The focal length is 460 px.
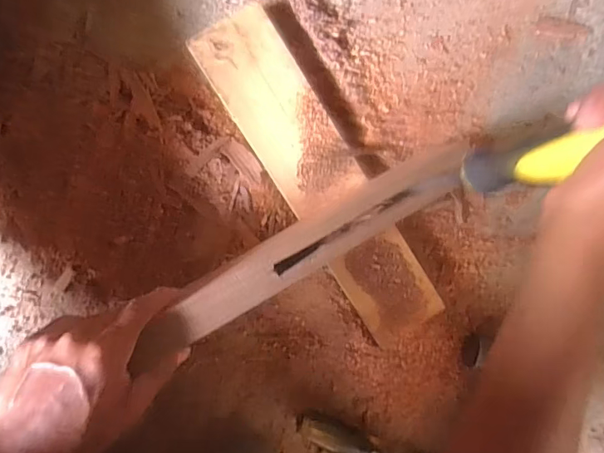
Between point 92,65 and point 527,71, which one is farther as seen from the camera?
point 527,71

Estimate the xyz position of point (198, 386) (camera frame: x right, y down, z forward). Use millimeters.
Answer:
(-108, 168, 494)

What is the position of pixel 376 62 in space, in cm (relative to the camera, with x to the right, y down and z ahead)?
(8.1, -17.6, 49.4)

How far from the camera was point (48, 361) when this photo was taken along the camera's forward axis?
318 mm

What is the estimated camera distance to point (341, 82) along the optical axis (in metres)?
0.481

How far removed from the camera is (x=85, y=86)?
453 millimetres

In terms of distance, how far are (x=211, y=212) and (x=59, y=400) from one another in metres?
0.221

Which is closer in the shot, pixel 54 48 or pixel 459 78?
pixel 54 48

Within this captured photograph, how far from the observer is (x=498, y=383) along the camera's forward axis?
10.09 inches

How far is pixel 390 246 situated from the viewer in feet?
1.566

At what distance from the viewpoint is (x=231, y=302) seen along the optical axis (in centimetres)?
35.6

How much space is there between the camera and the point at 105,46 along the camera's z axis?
459 millimetres

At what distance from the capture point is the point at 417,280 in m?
0.483

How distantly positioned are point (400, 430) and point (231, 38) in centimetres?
45.4

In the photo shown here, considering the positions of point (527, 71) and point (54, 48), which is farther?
point (527, 71)

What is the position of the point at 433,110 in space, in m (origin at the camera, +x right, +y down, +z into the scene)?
(0.145, -0.127, 0.501)

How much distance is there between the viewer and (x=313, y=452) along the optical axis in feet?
1.670

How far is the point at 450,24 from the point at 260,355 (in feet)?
1.360

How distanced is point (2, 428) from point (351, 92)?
404mm

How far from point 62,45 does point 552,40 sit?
51.9 centimetres

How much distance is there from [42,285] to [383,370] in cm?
36.1
